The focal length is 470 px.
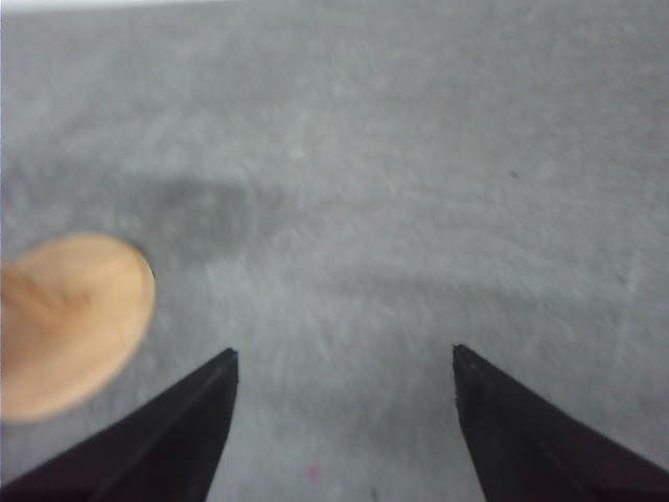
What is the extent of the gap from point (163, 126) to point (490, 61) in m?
0.325

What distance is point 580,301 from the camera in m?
0.303

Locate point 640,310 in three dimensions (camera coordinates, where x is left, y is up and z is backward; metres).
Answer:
(-0.183, -0.037, -0.294)

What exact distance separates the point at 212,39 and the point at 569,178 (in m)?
0.422

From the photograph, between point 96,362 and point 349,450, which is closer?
point 349,450

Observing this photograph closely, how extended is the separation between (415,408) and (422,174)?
187mm

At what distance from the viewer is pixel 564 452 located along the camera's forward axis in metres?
0.077

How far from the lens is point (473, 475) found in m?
0.259

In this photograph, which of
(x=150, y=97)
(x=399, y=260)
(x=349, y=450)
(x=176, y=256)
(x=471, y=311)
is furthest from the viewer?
(x=150, y=97)

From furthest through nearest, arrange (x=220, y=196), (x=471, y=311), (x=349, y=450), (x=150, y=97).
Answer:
(x=150, y=97), (x=220, y=196), (x=471, y=311), (x=349, y=450)

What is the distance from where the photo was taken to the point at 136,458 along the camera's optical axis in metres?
0.075

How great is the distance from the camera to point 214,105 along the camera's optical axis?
481 mm

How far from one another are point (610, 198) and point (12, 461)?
444 millimetres

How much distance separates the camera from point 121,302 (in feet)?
1.139

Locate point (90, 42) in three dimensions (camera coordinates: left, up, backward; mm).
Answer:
(319, 261, -598)

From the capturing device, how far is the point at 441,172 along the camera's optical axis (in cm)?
38.2

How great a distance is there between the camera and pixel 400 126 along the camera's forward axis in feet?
1.379

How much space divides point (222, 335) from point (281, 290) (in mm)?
52

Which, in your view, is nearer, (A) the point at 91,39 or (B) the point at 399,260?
(B) the point at 399,260

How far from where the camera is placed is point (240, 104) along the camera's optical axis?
1.559 feet

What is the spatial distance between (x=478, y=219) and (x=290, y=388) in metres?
0.181

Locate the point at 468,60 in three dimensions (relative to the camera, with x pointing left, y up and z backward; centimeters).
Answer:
(-12.0, 18.2, -45.5)

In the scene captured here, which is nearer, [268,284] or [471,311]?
[471,311]
